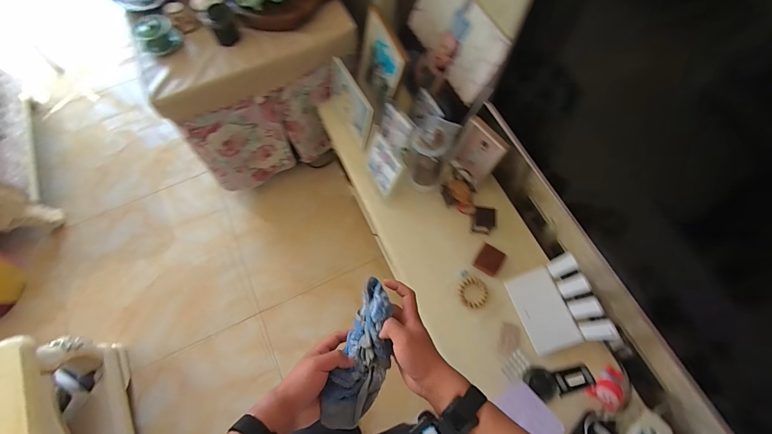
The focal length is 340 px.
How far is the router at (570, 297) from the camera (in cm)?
95.3
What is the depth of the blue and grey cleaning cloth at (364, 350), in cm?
50.6
